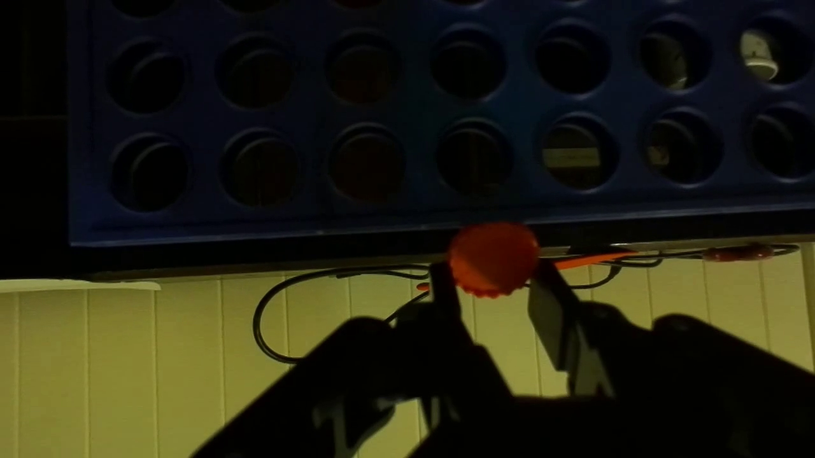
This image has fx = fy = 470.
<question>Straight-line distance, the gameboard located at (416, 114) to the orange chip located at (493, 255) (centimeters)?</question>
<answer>roughly 5.4 centimeters</answer>
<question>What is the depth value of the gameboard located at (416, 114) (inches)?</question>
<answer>roughly 6.1 inches</answer>
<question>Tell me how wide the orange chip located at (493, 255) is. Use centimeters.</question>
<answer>roughly 3.1 centimeters</answer>
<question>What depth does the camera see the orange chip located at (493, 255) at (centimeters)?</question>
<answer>roughly 15.9 centimeters</answer>
